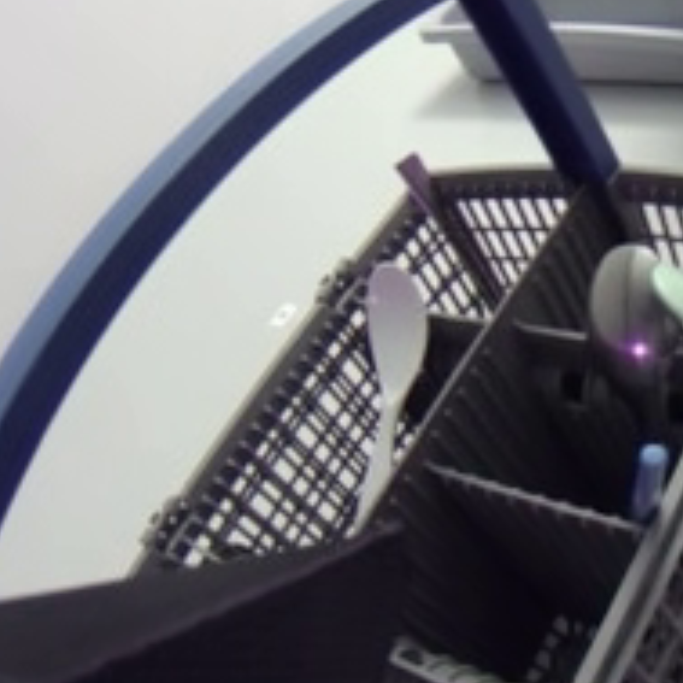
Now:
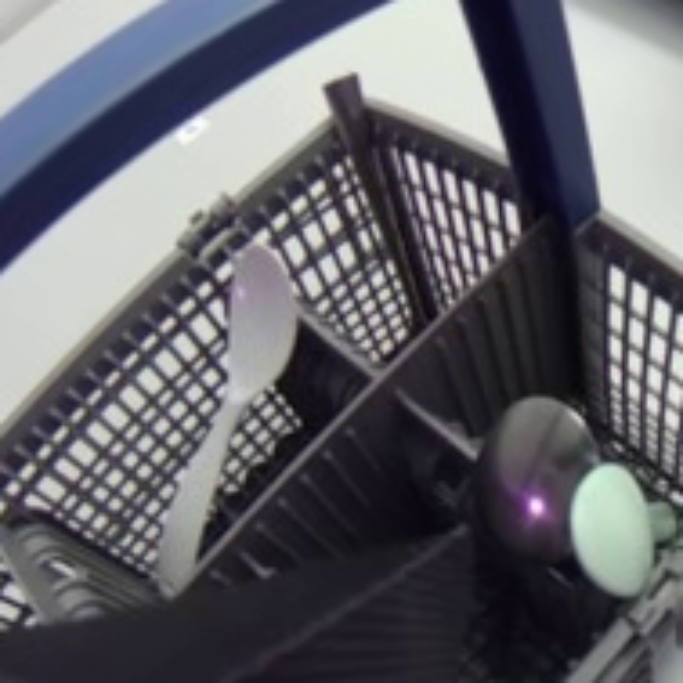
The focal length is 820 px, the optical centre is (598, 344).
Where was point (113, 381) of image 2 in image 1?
[288, 416]
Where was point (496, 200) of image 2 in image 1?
[548, 203]
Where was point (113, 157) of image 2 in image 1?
[308, 92]
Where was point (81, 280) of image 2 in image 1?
hidden
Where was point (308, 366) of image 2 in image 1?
[443, 354]
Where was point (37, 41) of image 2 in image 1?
hidden
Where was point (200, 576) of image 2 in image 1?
[397, 480]
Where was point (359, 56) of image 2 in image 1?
hidden
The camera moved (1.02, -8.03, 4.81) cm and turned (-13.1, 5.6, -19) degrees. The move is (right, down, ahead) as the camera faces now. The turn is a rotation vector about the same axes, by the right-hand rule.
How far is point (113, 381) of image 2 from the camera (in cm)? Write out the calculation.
In image 1: (288, 416)
Lens distortion: too large to triangulate
Depth ≈ 19.1 cm
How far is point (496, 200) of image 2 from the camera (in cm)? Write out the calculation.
In image 1: (548, 203)
Lens distortion: small
Without the rotation = (548, 203) rotated by (13.1, -5.6, 19) degrees = (547, -24)
Shift in y = -24 - 200 = -224 px
Pixels from centre = -24 - 344 = -368 px
Depth = (focal length · move down - pixels from centre · move ahead) / shift = (820 · (-8.03) - (-368) · 4.81) / (-224) = (-6584.6 - (-1770.08)) / (-224) = -4814.52 / (-224) = 21.5 cm
